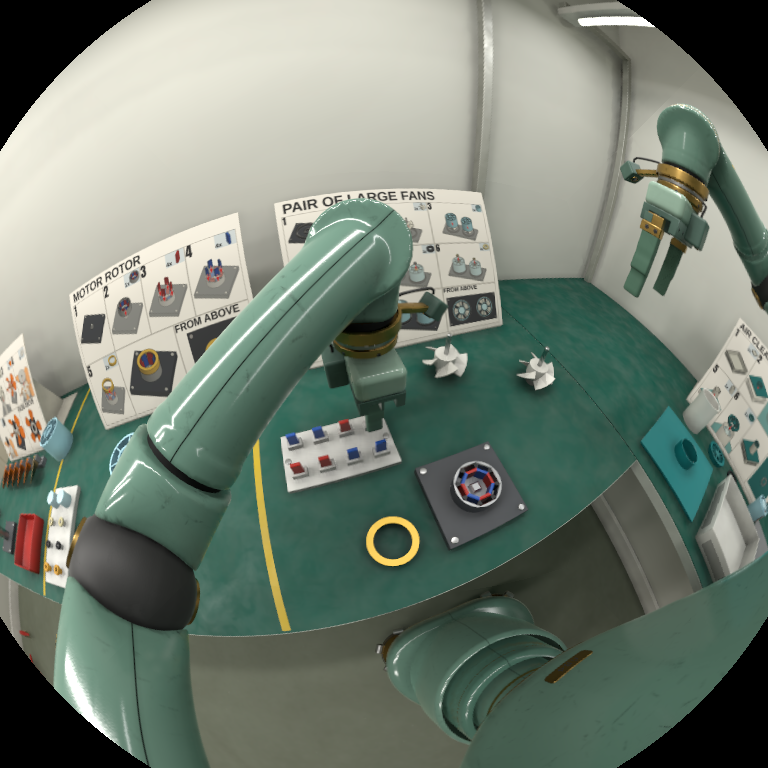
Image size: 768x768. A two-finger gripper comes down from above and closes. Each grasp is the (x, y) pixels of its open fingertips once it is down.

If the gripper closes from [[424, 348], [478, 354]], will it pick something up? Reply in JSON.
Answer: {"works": true}

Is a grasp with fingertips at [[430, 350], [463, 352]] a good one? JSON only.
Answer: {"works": true}

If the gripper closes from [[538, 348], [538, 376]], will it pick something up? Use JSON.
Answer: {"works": true}

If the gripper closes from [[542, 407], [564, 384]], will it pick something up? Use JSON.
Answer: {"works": false, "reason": "slips"}

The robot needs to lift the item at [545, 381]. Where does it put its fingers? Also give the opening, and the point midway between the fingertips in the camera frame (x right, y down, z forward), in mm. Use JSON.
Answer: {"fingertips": [[521, 396], [555, 385]], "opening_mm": 87, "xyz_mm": [265, 12, 410]}

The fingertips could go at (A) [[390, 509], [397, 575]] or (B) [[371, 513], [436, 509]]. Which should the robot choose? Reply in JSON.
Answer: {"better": "A", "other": "slips"}

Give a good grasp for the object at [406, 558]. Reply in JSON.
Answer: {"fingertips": [[358, 537], [427, 545]]}

